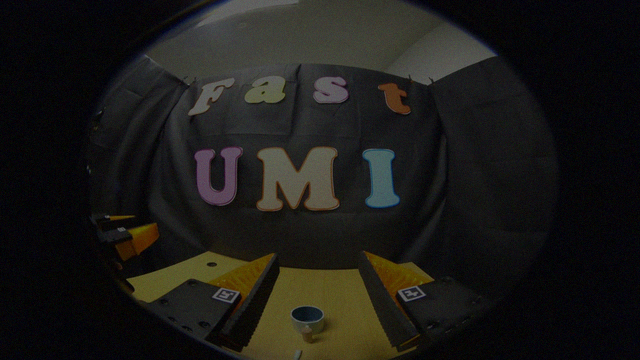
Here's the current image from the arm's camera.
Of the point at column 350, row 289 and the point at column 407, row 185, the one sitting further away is the point at column 407, row 185.
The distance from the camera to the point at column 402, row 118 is 77.0 centimeters.
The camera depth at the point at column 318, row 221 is 67.2 centimeters.
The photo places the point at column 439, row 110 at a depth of 78.3 centimeters.
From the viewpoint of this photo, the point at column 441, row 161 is 72.7 centimeters away.
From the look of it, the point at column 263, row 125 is 70.9 centimeters from the camera.
